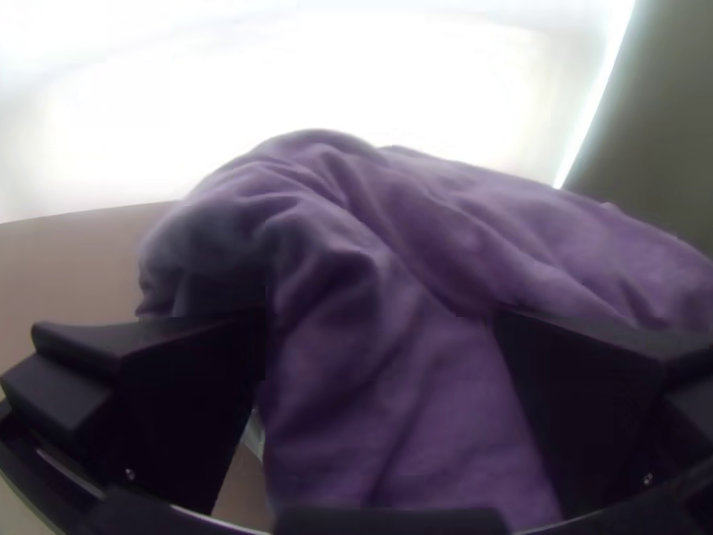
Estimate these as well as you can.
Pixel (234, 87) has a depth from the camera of 17.7 inches.
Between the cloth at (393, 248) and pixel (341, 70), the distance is 17.2 inches.
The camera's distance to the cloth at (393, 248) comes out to 4.0 inches.
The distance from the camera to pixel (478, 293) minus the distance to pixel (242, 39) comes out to -11.6 inches.
